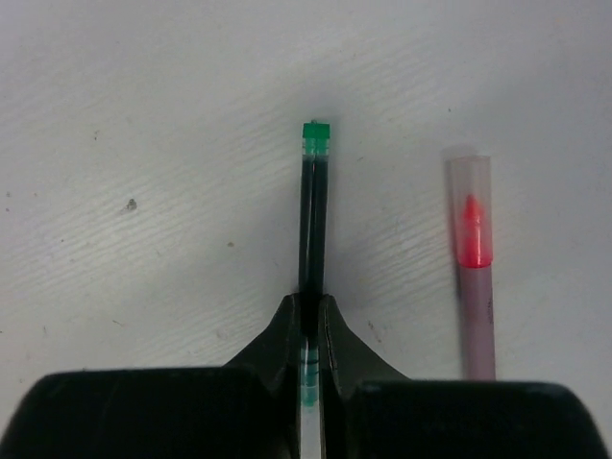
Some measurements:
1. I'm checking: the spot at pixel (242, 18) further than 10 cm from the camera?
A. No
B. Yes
B.
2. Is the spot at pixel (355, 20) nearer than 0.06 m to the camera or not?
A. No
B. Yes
A.
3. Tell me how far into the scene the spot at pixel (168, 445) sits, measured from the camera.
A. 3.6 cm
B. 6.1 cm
A.
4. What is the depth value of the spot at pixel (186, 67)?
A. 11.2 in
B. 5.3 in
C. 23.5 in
B.
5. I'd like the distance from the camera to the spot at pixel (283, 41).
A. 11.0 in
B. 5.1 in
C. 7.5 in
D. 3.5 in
B.
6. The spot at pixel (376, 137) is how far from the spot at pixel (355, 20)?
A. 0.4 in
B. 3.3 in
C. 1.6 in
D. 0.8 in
C.
